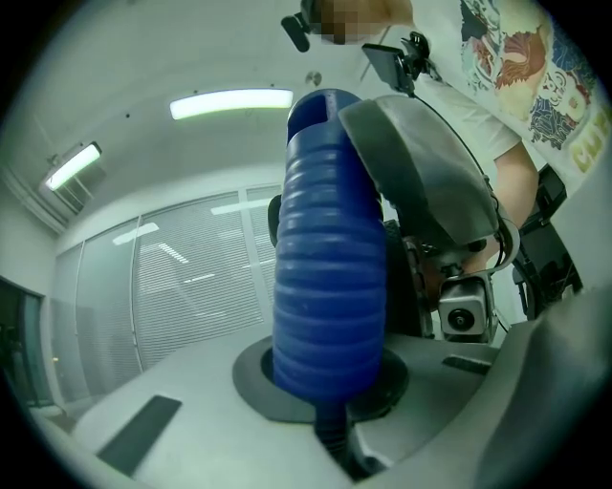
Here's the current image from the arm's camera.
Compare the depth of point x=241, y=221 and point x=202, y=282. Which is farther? point x=241, y=221
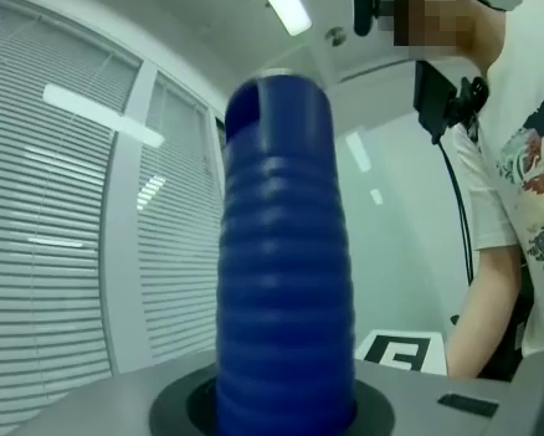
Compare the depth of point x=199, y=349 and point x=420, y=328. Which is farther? point x=420, y=328
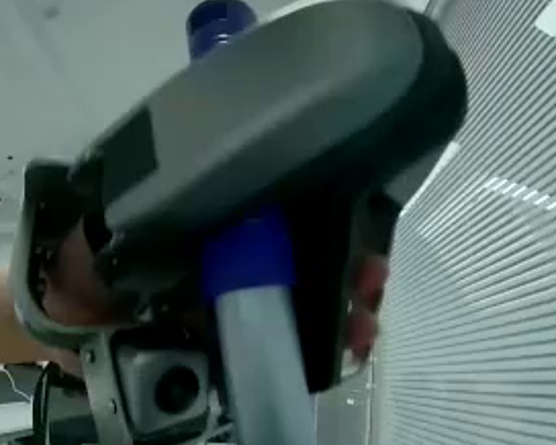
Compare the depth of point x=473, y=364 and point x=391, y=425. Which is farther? point x=391, y=425
